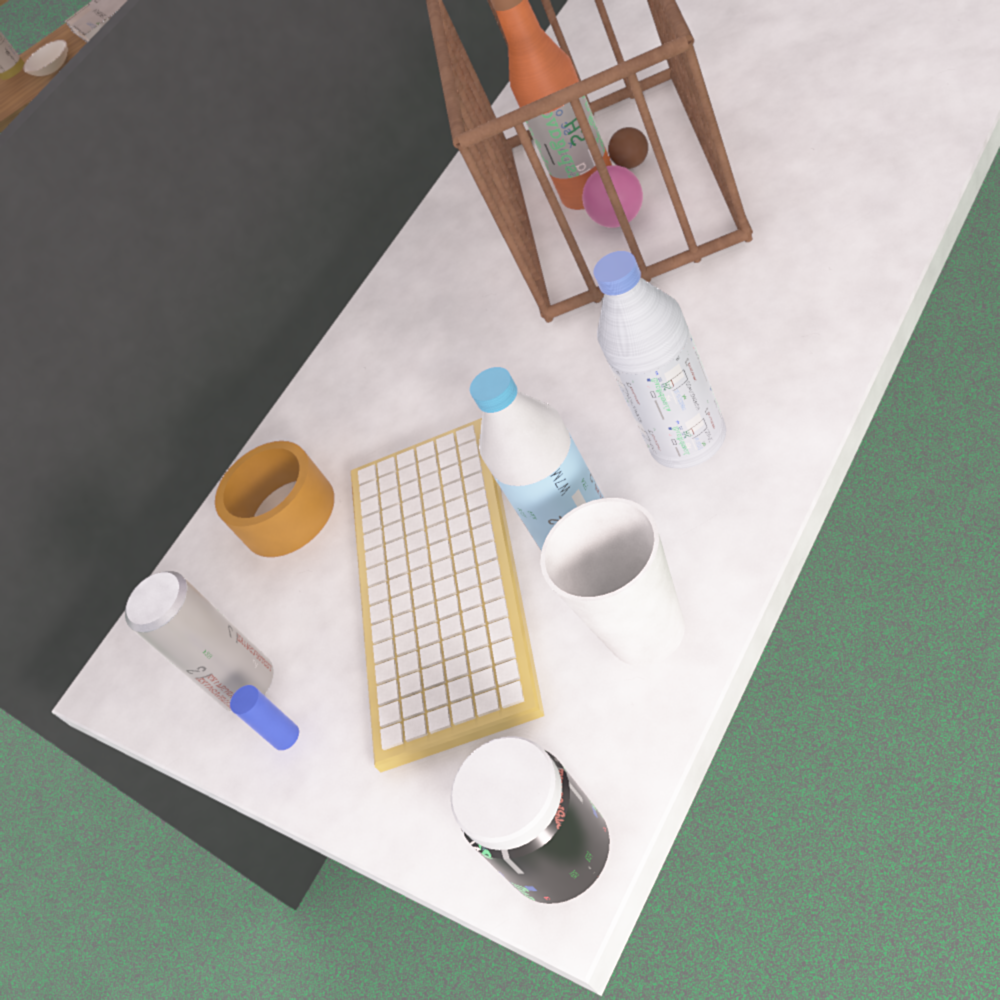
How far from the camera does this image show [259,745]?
951 millimetres

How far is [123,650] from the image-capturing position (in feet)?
3.527

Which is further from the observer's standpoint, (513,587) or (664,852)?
(513,587)

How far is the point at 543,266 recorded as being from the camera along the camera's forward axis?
1.170m

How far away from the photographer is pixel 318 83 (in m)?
1.351

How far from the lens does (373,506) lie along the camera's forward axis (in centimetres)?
103.7

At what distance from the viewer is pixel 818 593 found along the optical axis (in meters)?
1.582

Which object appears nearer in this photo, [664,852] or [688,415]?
[664,852]

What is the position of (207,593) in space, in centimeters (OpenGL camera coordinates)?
(-25.9, -8.3, -107.7)

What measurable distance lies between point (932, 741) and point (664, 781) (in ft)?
2.390

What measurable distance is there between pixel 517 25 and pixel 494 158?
127 mm

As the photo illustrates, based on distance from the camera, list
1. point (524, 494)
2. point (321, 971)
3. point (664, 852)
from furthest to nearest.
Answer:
point (321, 971), point (524, 494), point (664, 852)

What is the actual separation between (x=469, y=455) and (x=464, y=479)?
2.6 cm

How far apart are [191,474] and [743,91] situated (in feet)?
2.289

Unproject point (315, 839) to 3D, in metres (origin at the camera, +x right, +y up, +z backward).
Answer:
(-0.133, -0.245, -0.879)

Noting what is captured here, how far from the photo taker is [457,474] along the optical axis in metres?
1.021

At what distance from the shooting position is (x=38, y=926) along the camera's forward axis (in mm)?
1746
